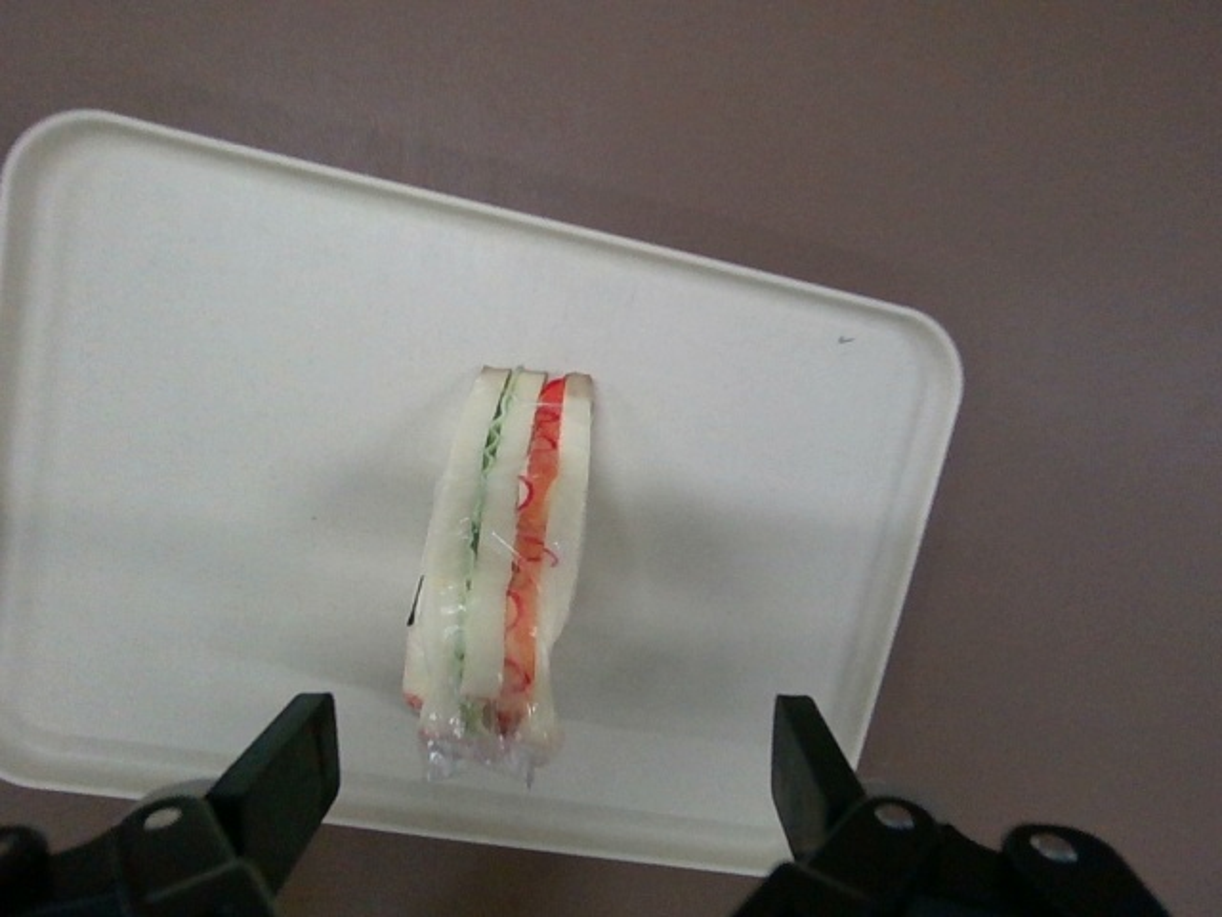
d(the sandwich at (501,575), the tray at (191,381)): 151 millimeters
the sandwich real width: 50 millimeters
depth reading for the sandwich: 232 millimeters
